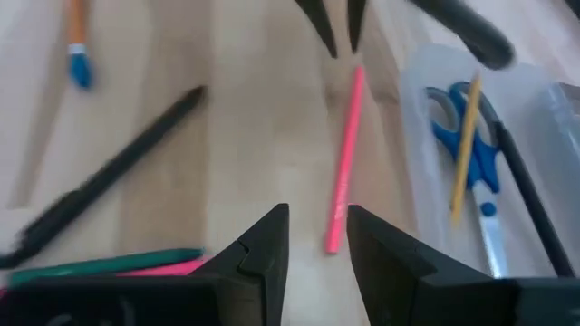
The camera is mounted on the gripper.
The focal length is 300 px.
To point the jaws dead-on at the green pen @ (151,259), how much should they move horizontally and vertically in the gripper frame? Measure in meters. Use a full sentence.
The alignment correction needed for the green pen @ (151,259) in the gripper's frame is 0.082 meters to the left and 0.041 meters down.
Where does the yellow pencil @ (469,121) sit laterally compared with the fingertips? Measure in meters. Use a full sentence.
In the left-right direction, the yellow pencil @ (469,121) is displaced from the claw by 0.126 meters to the right.
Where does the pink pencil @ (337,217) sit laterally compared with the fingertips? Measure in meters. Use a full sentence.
In the left-right direction, the pink pencil @ (337,217) is displaced from the claw by 0.019 meters to the right.
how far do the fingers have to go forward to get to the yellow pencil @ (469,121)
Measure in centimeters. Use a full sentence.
To be level with the yellow pencil @ (469,121), the gripper must still advance 12.6 centimeters.
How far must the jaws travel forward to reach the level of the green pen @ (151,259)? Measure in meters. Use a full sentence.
Depth-wise, along the approach, the green pen @ (151,259) lies in front of the fingers by 0.026 meters.
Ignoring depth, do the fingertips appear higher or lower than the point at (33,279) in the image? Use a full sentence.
In the image, the fingertips appear higher than the point at (33,279).
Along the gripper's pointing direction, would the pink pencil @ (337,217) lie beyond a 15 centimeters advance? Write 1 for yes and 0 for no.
0
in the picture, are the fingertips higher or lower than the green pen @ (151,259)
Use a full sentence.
The fingertips are higher in the picture.
